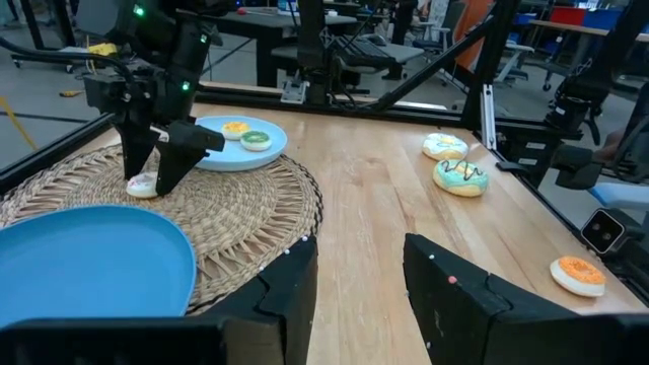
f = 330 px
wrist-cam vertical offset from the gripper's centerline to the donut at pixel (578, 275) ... 15 centimeters down
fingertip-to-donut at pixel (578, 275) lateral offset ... 25 centimeters right
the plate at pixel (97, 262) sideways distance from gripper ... 21 centimeters left
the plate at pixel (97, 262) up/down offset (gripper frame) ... 11 centimeters down
